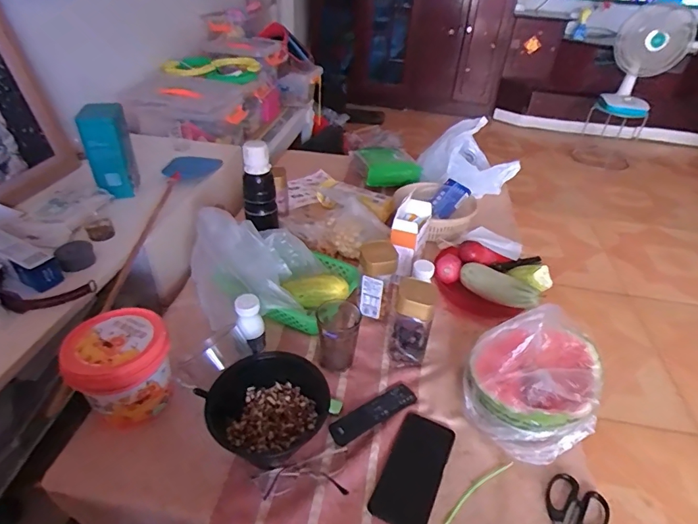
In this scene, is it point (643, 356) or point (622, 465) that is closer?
point (622, 465)

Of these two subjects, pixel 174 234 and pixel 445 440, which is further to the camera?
pixel 174 234

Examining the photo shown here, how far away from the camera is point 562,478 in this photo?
59.8 centimetres

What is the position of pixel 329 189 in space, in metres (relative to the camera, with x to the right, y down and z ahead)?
(-0.052, -0.193, 1.141)

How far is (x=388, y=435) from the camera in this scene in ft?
2.09

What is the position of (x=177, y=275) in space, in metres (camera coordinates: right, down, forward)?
(-0.369, 0.029, 0.928)

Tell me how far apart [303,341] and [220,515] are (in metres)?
0.31

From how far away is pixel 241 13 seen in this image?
168.3 centimetres

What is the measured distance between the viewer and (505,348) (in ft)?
2.01

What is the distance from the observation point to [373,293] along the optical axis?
2.622 feet

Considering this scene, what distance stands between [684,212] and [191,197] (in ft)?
7.57

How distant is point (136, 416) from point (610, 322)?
1.43 metres

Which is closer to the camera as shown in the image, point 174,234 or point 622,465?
point 174,234

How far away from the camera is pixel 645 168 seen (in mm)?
2420

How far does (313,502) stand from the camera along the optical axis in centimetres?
55.2

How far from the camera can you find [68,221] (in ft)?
2.69

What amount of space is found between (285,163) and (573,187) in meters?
1.62

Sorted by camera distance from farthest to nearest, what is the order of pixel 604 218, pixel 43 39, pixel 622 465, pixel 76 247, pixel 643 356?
pixel 604 218 > pixel 643 356 > pixel 43 39 > pixel 622 465 > pixel 76 247

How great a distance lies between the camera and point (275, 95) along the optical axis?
1646 mm

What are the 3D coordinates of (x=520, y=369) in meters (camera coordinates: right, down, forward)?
(0.244, 0.153, 0.612)

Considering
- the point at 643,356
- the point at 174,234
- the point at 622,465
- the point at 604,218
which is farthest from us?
the point at 604,218

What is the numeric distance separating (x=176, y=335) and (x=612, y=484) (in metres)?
1.04

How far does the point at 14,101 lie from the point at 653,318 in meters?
1.95
